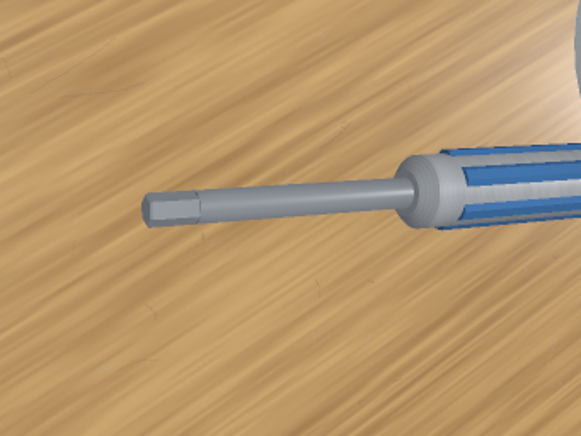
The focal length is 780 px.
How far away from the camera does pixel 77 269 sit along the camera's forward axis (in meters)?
0.15

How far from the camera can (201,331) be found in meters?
0.16

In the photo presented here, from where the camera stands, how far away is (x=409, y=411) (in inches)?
7.54

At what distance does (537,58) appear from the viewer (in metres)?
0.20

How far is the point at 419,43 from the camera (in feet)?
0.61

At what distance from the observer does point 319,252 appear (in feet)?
0.58

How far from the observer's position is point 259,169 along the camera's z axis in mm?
169
